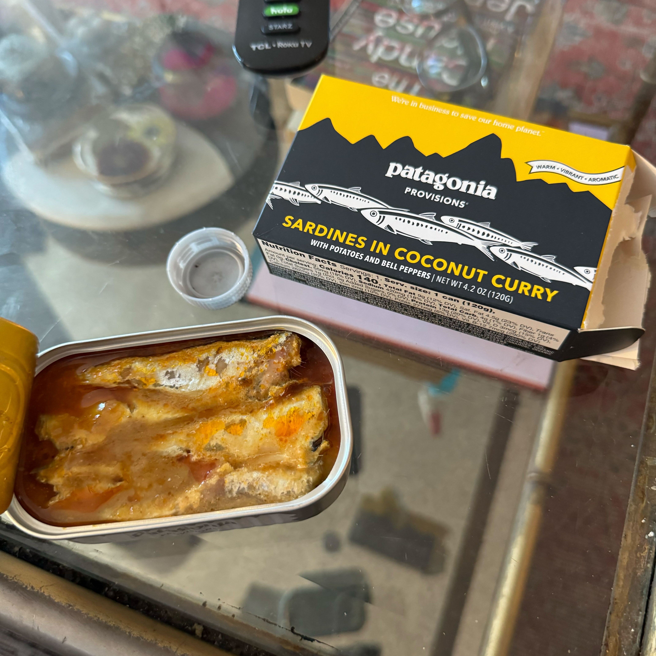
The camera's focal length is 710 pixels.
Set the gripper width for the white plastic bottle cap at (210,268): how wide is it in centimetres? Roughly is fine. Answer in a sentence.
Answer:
It measures about 3 cm.
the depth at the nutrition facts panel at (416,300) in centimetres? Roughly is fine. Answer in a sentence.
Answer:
It's roughly 22 cm from the lens.
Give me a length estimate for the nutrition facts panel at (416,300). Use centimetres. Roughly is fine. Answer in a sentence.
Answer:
It's about 10 cm long.
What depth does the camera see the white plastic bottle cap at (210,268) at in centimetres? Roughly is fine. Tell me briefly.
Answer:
Roughly 25 cm.
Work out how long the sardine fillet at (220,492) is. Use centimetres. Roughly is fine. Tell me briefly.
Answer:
around 7 cm
